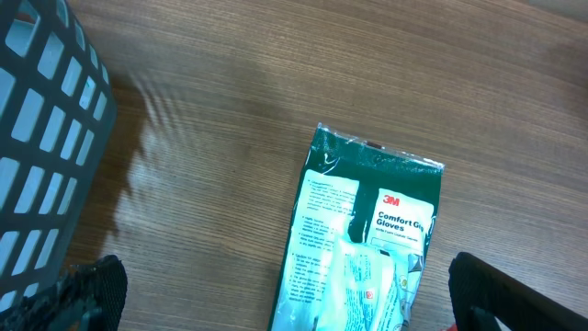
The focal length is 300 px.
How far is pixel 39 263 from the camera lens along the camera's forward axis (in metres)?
0.19

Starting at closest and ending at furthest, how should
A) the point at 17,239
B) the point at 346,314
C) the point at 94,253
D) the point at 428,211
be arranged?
the point at 17,239, the point at 346,314, the point at 94,253, the point at 428,211

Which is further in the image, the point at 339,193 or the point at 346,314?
the point at 339,193

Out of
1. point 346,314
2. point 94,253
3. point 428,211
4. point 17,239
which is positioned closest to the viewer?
point 17,239

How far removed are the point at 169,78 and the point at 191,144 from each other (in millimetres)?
71

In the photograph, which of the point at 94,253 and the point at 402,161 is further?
the point at 402,161

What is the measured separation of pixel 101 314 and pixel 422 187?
277 millimetres

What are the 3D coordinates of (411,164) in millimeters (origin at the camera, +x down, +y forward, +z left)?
(-2, 297, -116)

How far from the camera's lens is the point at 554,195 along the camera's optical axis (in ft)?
1.07

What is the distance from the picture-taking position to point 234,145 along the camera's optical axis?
287 millimetres

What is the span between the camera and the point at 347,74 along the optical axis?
321mm

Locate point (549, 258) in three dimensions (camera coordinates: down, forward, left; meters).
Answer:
(0.097, 0.310, -0.269)

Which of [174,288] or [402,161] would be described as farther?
[402,161]

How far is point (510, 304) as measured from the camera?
0.07 meters

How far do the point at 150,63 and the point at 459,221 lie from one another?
0.35m

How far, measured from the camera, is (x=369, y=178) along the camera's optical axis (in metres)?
0.28

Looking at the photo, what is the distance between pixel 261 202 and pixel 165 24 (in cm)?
20.7

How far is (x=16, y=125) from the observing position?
0.480ft

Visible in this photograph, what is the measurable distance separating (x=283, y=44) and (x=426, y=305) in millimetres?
299

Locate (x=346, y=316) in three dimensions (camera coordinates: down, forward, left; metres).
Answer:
(0.116, 0.228, -0.040)

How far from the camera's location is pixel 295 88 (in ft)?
1.01

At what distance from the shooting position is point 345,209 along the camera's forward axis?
0.905ft

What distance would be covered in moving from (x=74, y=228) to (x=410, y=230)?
0.30m
